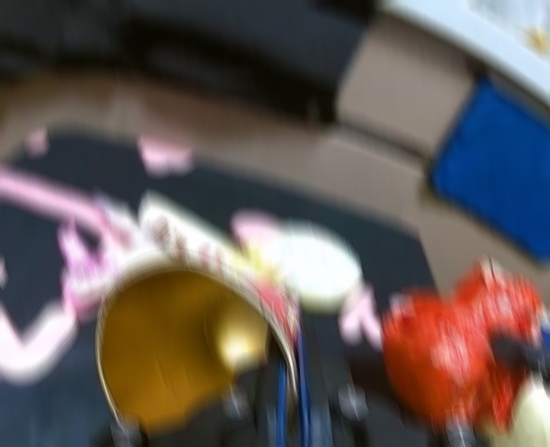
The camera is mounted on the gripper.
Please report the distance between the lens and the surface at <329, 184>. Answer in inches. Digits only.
19
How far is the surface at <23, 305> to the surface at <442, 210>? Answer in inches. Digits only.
22
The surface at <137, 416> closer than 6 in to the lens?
yes
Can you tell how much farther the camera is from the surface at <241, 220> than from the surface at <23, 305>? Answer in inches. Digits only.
7
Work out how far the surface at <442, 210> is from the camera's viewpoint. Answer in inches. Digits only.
20
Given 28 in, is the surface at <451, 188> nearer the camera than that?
yes
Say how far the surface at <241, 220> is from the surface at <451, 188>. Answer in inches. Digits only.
12
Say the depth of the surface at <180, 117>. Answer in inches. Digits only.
18
